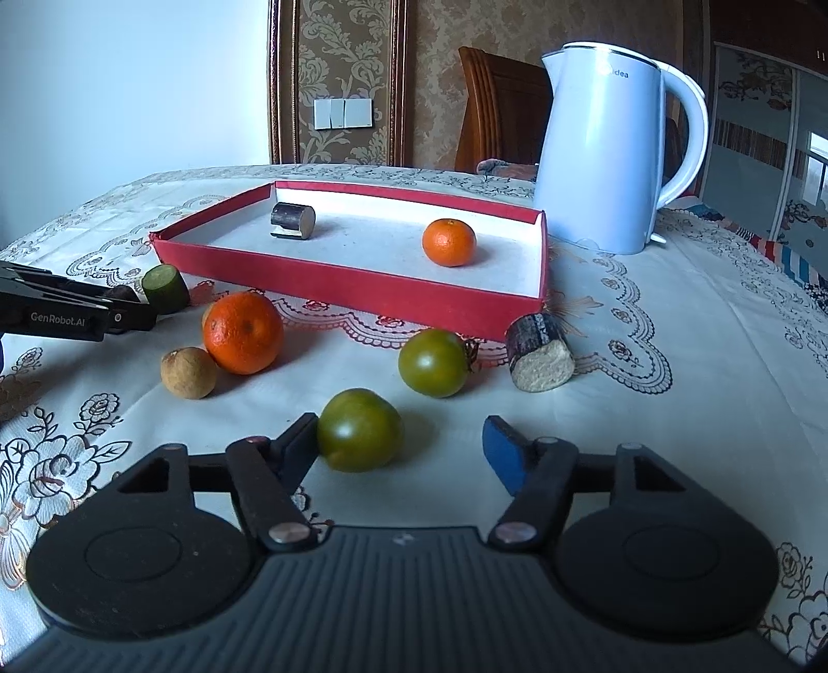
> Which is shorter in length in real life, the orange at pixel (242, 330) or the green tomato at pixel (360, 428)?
green tomato
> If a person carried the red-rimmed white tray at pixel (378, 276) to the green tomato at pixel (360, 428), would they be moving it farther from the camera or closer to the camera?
closer
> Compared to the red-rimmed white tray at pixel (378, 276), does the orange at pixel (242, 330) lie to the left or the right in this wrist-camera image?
left
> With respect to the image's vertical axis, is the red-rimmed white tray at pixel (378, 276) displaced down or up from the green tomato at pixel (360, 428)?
up
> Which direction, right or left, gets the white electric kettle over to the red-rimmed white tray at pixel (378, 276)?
left
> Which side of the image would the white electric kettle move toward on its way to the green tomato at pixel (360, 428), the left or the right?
left
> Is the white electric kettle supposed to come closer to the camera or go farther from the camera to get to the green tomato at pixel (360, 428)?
closer
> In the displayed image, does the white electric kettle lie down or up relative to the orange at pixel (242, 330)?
up
